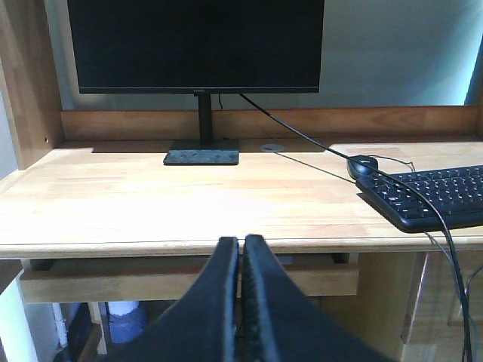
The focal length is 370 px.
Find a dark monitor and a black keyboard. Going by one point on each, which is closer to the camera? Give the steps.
Dark monitor: at (196, 45), depth ≈ 79.0 cm
Black keyboard: at (438, 196), depth ≈ 61.4 cm
Compare the depths: 61.4 < 79.0
Closer: black keyboard
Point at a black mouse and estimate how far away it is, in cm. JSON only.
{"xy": [364, 164], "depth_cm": 73.6}
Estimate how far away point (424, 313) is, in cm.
61.2
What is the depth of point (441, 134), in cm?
102.6
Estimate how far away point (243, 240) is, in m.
0.514
